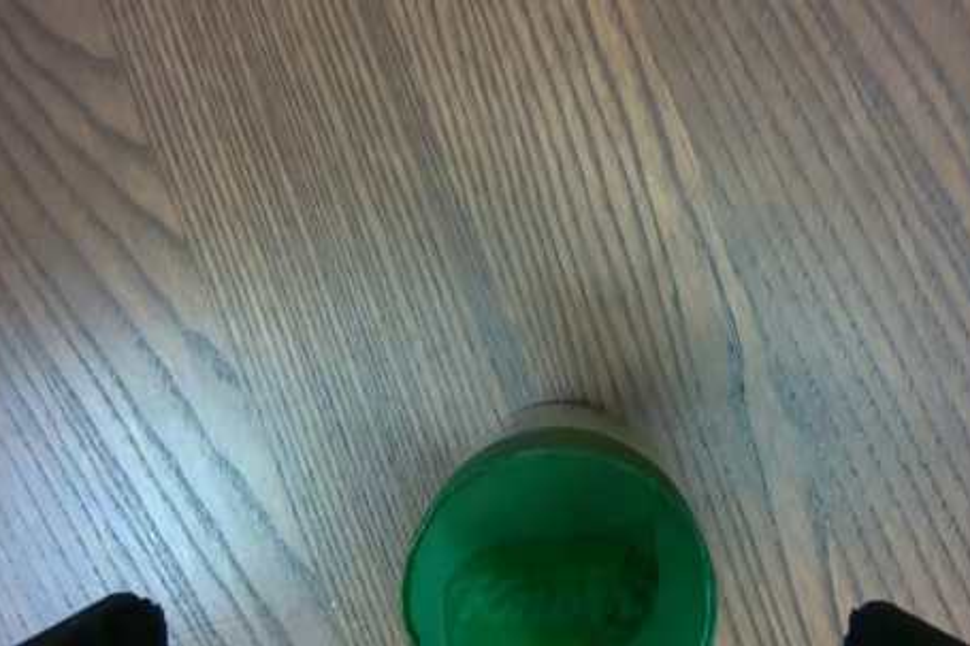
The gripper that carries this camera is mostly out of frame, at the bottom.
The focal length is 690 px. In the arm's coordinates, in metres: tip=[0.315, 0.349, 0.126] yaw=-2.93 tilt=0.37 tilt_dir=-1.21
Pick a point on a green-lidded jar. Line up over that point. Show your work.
Green-lidded jar: pixel (557, 572)
Spot straight below the gripper: (529, 538)
Gap right in the image ≈ 0.006 m
Gap up in the image ≈ -0.006 m
Image right, in the arm's axes = (cos(yaw), sin(yaw)) = (cos(-2.93), sin(-2.93)) = (-0.978, -0.210)
Image up, in the arm's axes = (-sin(yaw), cos(yaw)) = (0.210, -0.978)
Move = gap right × image right + gap up × image up = 0.006 × (-0.978, -0.210) + (-0.006) × (0.210, -0.978) = (-0.007, 0.005) m
Target = tip + move = (0.315, 0.349) + (-0.007, 0.005) = (0.308, 0.354) m
Distance to move = √((-0.007)² + 0.005²) = 0.009 m
Lined up before the move (within 0.02 m)? 0.009 < 0.02, so yes
